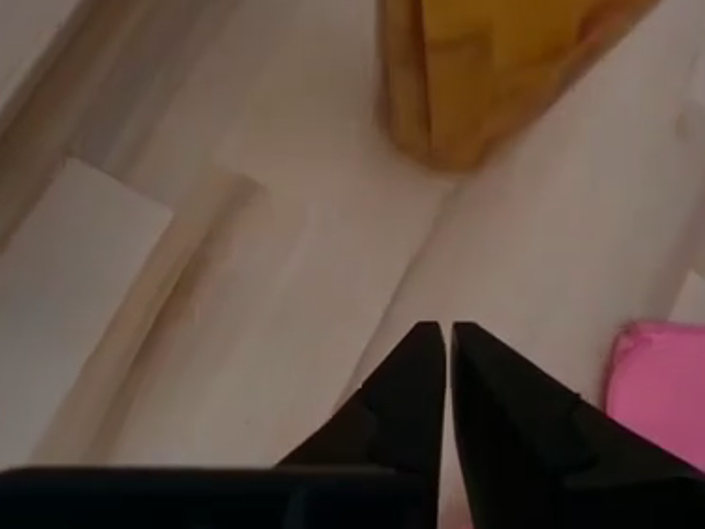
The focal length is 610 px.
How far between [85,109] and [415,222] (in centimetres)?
13.4

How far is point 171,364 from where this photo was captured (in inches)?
9.22

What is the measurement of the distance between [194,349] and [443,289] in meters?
0.107

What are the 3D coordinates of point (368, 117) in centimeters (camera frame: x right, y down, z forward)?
(0.7, -6.2, 25.5)

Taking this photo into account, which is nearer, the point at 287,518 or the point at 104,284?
the point at 287,518

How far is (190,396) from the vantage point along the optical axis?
236 mm

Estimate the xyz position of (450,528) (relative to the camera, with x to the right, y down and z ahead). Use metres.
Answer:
(0.044, 0.117, 0.269)

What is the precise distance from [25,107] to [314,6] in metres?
0.115

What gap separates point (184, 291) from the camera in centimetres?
23.5

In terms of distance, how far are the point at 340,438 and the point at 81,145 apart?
19.6cm

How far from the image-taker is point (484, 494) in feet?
0.269

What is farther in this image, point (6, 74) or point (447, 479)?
point (447, 479)

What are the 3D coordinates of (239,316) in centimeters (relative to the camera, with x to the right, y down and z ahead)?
(-4.4, 2.0, 24.1)

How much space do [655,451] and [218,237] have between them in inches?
7.80

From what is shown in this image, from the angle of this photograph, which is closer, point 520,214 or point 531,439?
point 531,439

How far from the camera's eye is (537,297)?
0.918ft

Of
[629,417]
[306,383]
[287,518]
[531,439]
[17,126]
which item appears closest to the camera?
[287,518]

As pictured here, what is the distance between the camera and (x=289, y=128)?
0.245m

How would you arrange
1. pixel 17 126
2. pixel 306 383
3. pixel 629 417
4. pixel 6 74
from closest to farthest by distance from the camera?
pixel 6 74 → pixel 17 126 → pixel 306 383 → pixel 629 417

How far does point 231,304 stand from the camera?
0.789 feet

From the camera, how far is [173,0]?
9.12 inches

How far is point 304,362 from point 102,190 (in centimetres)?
10.1

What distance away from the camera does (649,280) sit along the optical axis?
11.76 inches
